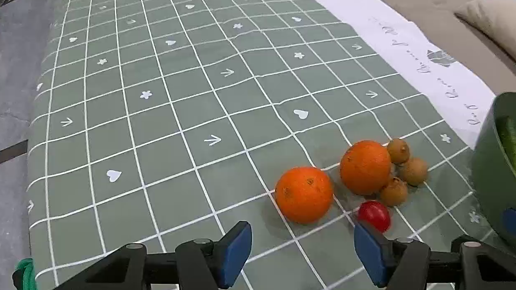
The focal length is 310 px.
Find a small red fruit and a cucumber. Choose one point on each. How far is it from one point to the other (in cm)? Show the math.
Small red fruit: pixel (368, 209), depth ≈ 24.5 cm
Cucumber: pixel (511, 141), depth ≈ 28.7 cm
Difference across the image ≈ 18.8 cm
Depth difference = 28.7 - 24.5 = 4.2 cm
Total distance = sqrt(difference across the image^2 + depth difference^2) = sqrt(18.8^2 + 4.2^2) = 19.3 cm
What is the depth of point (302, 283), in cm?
21.9
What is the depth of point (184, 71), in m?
0.34
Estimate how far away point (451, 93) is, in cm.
40.3
